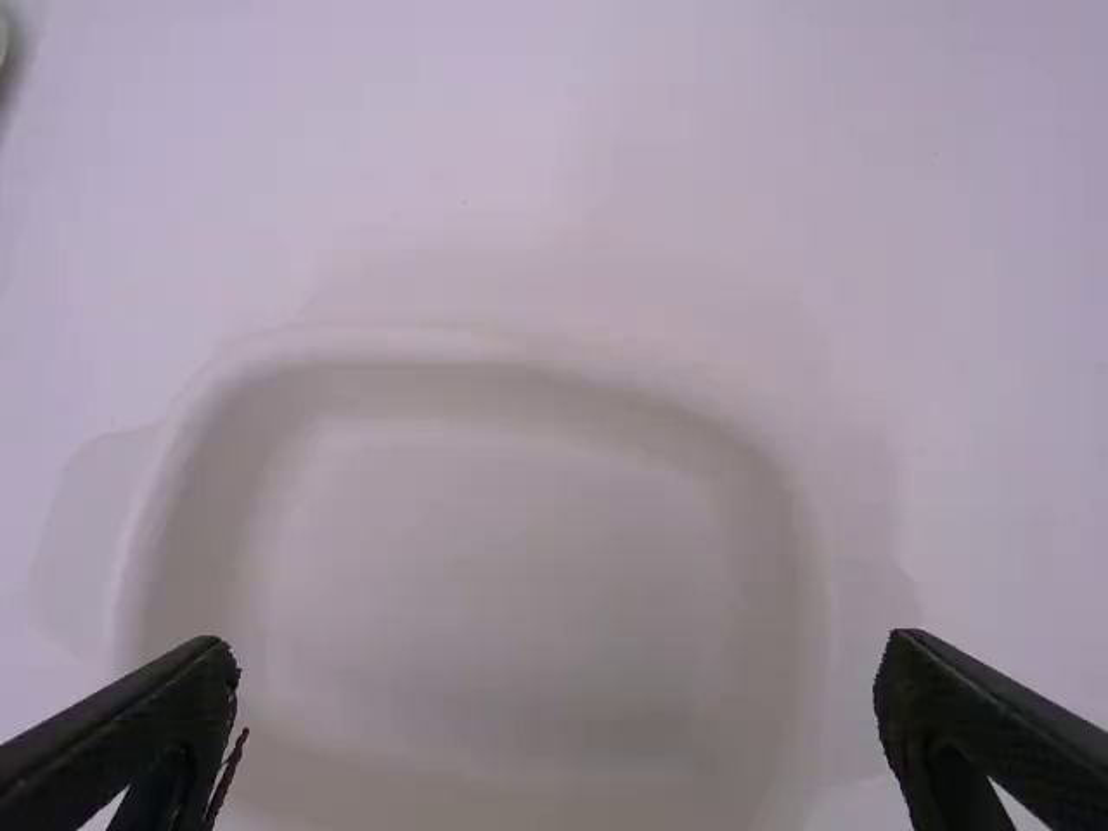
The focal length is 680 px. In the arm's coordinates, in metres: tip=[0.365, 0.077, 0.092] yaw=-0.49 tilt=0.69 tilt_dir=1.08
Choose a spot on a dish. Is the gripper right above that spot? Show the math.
Dish: at (485, 433)
Going straight down, the gripper lands at: (561, 627)
Offset right in the picture ≈ -0.025 m
Offset up in the picture ≈ 0.062 m
Picture right, in the arm's axes = (cos(yaw), sin(yaw)) = (cos(-0.49), sin(-0.49)) = (0.882, -0.471)
Picture up, in the arm's axes = (-sin(yaw), cos(yaw)) = (0.471, 0.882)
Move = offset right × picture right + offset up × picture up = -0.025 × (0.882, -0.471) + 0.062 × (0.471, 0.882) = (0.007, 0.066) m
Goal = tip + move = (0.365, 0.077) + (0.007, 0.066) = (0.372, 0.143) m
Distance to move = √(0.007² + 0.066²) = 0.066 m
Lined up (within 0.02 m)? 0.066 ≥ 0.02, so no
